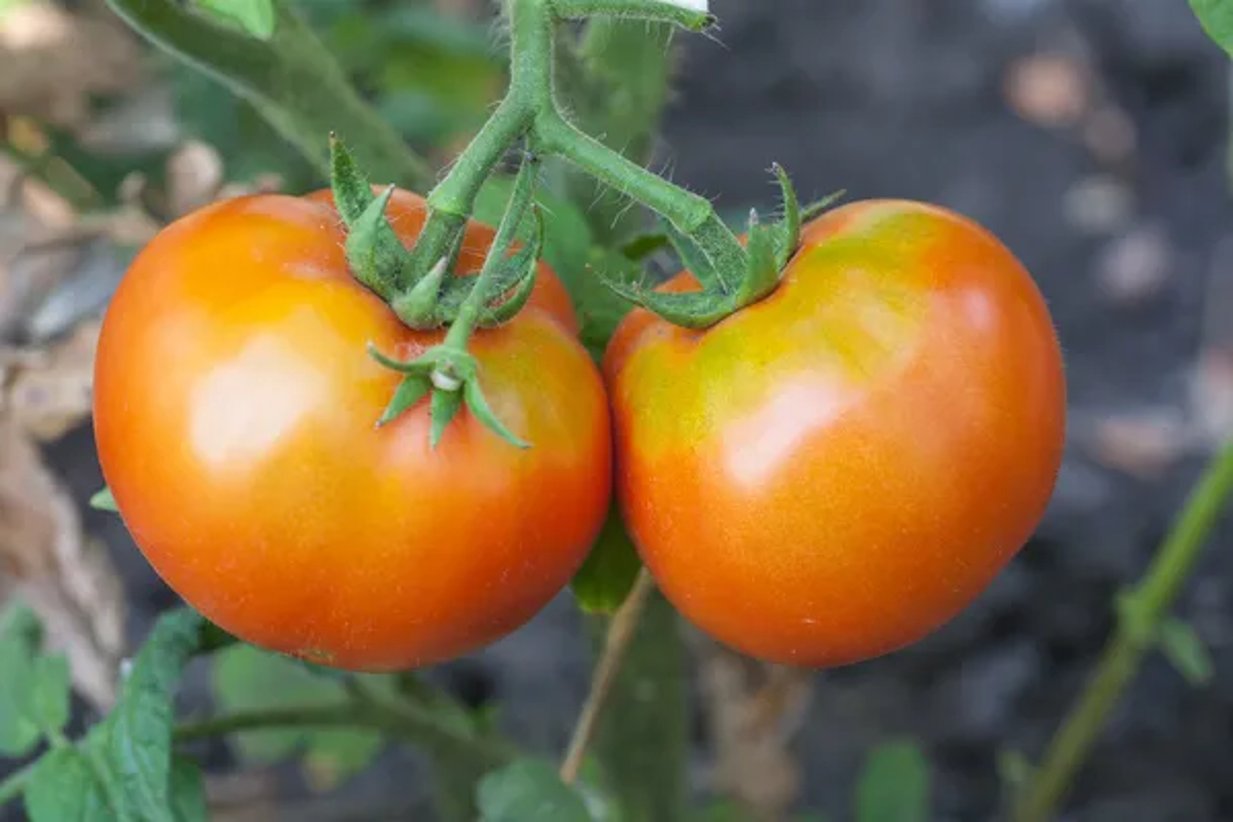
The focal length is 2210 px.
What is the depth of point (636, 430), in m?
0.332
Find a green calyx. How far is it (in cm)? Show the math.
Pixel: (724, 278)
Endpoints: (652, 311), (800, 222)
Apparent span = sqrt((800 - 652)^2 + (311 - 222)^2) = 173 px
Real span ≈ 2.6 cm
Depth = focal length * real span / apparent span = 2210 * 2.6 / 173 = 33.2 cm
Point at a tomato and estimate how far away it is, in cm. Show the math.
Pixel: (313, 451)
Endpoints: (103, 323), (568, 578)
Apparent span = sqrt((568 - 103)^2 + (578 - 323)^2) = 530 px
Real span ≈ 7.5 cm
Depth = focal length * real span / apparent span = 2210 * 7.5 / 530 = 31.3 cm
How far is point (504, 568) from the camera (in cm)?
31.8
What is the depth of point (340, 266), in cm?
32.0
